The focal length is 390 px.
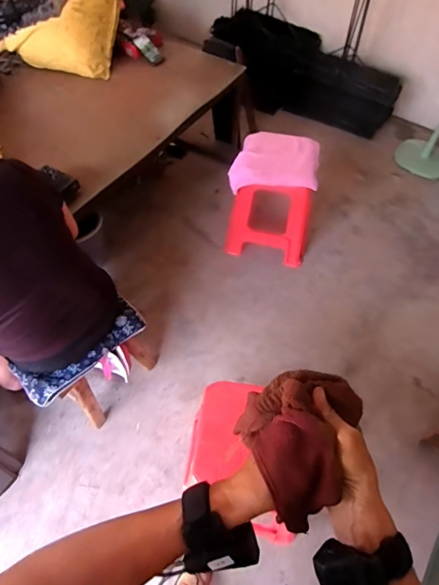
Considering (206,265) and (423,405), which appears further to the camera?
(206,265)

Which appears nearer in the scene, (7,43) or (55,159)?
(55,159)

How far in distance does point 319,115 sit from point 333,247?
96.2cm

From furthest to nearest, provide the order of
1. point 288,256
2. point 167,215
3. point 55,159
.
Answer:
point 167,215
point 288,256
point 55,159

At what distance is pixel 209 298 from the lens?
166.8 centimetres

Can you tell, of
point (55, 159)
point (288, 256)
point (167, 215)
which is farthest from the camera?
point (167, 215)

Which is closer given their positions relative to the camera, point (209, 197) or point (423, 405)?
point (423, 405)

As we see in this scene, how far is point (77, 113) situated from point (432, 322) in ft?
5.636

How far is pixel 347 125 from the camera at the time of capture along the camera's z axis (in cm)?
226.4

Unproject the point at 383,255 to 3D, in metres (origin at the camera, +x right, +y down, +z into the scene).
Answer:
(0.756, -0.172, 1.778)

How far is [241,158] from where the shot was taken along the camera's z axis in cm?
151.6

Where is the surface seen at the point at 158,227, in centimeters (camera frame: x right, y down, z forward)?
(-28.6, -30.8, 182.1)

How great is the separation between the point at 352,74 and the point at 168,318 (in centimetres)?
164.1

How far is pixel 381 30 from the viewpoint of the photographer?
2.054 meters

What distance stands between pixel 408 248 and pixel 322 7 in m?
1.540

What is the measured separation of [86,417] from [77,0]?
1684mm

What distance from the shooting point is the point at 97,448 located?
1.316m

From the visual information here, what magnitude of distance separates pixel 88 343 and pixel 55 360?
0.359 ft

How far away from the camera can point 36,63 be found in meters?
1.723

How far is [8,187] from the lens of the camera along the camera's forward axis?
0.737 metres

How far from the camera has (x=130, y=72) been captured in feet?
5.700

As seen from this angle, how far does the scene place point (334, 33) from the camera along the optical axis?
7.486 feet

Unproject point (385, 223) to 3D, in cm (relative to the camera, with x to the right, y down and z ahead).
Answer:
(80.1, -33.4, 185.9)
